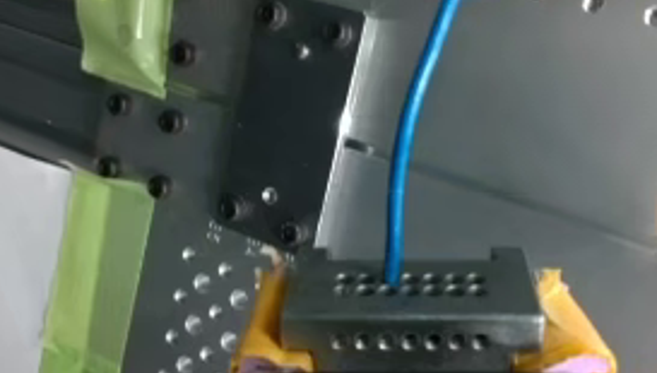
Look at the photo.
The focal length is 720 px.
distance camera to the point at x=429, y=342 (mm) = 110
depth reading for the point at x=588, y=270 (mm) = 240
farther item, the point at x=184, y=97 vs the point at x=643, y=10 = point at x=184, y=97
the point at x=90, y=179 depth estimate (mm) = 349
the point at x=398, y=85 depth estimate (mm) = 269
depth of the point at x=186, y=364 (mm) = 335
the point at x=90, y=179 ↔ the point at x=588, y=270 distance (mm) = 229
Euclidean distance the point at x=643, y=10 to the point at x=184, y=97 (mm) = 189
